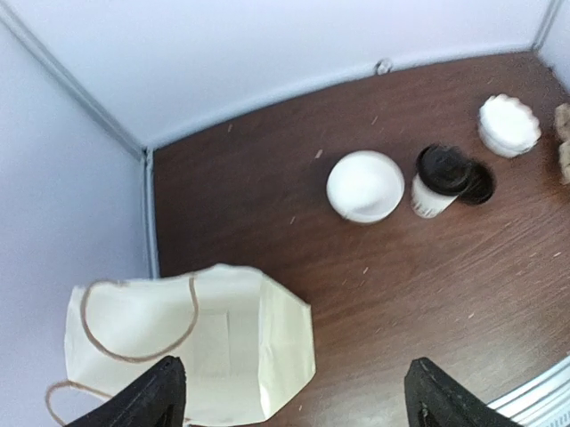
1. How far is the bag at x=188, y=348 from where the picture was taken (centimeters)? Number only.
21.8
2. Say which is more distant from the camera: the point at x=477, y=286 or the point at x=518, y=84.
point at x=518, y=84
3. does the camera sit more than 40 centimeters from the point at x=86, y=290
No.
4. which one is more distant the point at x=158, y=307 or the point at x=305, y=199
point at x=305, y=199
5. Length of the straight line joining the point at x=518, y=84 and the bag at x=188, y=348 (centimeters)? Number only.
86.4
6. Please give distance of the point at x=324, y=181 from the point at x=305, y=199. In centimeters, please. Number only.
4.9
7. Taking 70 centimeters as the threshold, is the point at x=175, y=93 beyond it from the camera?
No.
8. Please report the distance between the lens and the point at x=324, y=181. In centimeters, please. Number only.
54.4
